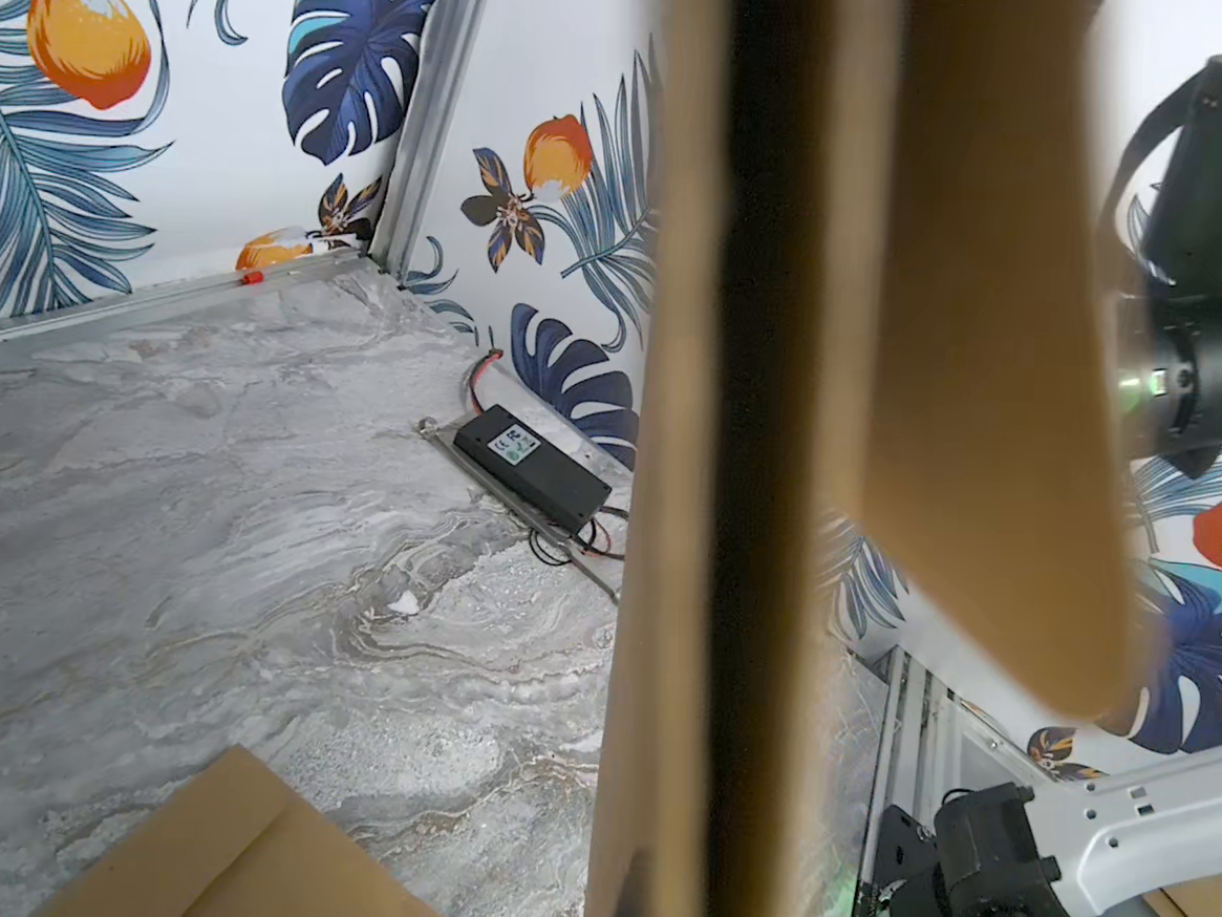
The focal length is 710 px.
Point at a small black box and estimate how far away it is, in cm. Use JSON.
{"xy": [499, 442], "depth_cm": 65.3}
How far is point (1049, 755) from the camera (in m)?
0.773
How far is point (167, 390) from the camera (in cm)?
53.3
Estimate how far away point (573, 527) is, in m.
0.643
